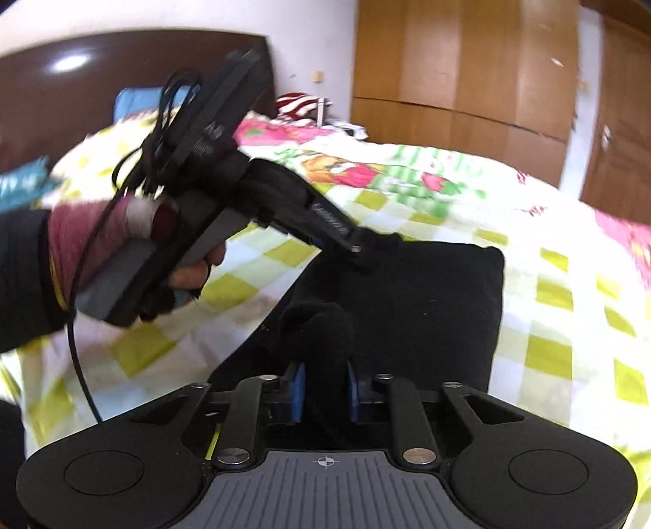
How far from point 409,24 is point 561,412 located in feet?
8.108

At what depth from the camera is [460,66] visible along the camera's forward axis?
170.6 centimetres

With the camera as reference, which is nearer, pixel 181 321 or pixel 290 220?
pixel 290 220

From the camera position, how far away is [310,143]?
1105 mm

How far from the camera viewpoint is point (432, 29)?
1683mm

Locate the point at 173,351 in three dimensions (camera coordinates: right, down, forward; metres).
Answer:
(-0.135, 0.075, 0.252)

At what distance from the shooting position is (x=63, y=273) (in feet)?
0.475

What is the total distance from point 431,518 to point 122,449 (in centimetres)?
6.2

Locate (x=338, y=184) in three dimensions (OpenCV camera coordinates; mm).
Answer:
(26, -162, 628)

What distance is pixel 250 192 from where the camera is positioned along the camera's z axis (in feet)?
0.570

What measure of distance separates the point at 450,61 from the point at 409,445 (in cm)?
235.7

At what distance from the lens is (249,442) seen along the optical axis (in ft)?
0.189

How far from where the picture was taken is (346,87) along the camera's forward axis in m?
2.221

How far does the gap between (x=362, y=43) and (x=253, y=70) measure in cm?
250.5

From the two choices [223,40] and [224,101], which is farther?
[223,40]

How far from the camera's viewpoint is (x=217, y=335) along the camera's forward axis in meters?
0.273

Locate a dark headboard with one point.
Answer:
(50, 91)

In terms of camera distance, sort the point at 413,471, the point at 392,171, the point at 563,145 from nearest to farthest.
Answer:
the point at 413,471
the point at 392,171
the point at 563,145
